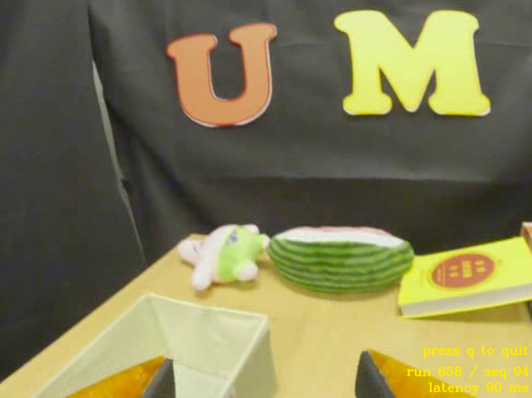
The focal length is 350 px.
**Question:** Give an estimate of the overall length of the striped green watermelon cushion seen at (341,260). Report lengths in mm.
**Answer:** 287 mm.

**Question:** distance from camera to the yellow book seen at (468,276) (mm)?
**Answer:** 578 mm.

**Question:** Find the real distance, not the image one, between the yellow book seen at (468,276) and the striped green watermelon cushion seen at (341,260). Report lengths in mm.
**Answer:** 251 mm.

